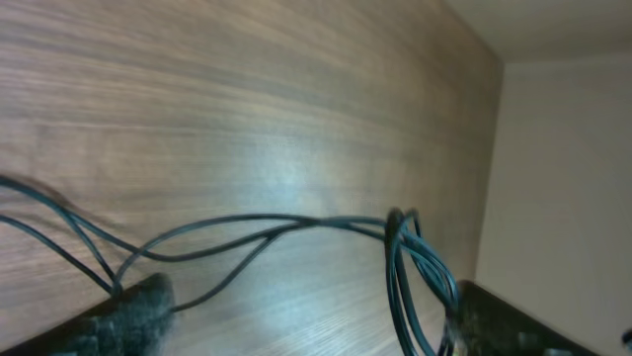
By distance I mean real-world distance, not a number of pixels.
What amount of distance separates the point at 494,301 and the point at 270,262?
299mm

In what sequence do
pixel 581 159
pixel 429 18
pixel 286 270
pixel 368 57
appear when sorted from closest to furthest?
pixel 286 270, pixel 368 57, pixel 429 18, pixel 581 159

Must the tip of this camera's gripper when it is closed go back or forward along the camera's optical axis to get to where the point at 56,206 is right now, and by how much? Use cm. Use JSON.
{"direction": "forward", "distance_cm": 11.9}

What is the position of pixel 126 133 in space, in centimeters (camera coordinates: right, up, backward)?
(-14.2, 3.4, -23.8)

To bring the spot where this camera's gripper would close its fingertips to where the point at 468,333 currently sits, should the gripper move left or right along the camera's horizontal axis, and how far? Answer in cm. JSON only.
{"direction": "right", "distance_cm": 4.2}

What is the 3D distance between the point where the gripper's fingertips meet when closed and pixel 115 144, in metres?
0.21

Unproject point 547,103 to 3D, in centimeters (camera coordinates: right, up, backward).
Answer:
(56.4, 18.5, -77.4)

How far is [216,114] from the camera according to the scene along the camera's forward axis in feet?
0.94

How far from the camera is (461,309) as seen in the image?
0.297 feet

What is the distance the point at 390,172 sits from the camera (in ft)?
1.67

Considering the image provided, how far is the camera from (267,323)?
36.2 centimetres

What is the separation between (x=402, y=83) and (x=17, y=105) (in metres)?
0.45

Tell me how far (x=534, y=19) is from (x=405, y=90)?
0.32 m

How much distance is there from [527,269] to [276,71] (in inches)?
32.65

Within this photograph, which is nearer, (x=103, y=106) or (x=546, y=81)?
(x=103, y=106)

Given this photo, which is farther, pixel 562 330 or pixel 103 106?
pixel 562 330

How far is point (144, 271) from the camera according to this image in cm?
26.0

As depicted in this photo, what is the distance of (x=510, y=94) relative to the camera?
2.722 feet

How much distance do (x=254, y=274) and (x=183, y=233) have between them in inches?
3.76

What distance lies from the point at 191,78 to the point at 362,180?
0.27 metres

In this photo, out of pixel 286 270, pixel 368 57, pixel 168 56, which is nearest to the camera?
pixel 168 56

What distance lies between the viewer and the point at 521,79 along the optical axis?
811 mm

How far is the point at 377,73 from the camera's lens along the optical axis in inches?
17.76

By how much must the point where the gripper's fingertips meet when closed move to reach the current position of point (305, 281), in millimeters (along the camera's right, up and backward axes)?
(-13, -94, -304)

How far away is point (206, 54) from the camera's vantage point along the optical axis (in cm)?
27.5

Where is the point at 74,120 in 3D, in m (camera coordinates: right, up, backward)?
(-0.164, 0.040, -0.215)

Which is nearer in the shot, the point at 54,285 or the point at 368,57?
the point at 54,285
